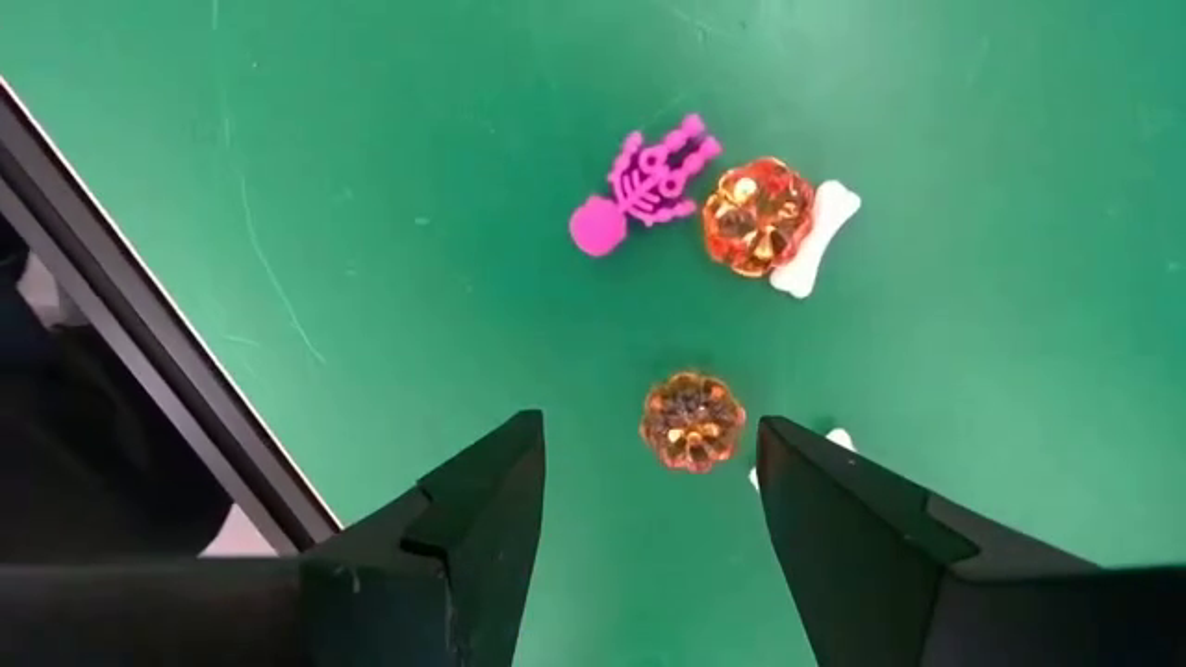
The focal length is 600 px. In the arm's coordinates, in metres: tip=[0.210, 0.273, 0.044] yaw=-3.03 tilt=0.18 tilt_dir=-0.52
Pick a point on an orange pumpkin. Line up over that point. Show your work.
Orange pumpkin: at (692, 421)
Going straight down, the gripper lands at: (662, 408)
Error right in the picture ≈ 0.006 m
Error up in the picture ≈ -0.003 m
Picture right, in the arm's axes = (cos(yaw), sin(yaw)) = (cos(-3.03), sin(-3.03)) = (-0.994, -0.111)
Picture up, in the arm's axes = (-sin(yaw), cos(yaw)) = (0.111, -0.994)
Move = error right * picture right + error up * picture up = 0.006 * (-0.994, -0.111) + (-0.003) * (0.111, -0.994) = (-0.006, 0.002) m
New position = tip + move = (0.210, 0.273) + (-0.006, 0.002) = (0.204, 0.275) m
Length of the move = sqrt((-0.006)^2 + 0.002^2) = 0.006 m
Lined up already (within 0.02 m)? 0.006 < 0.02, so yes
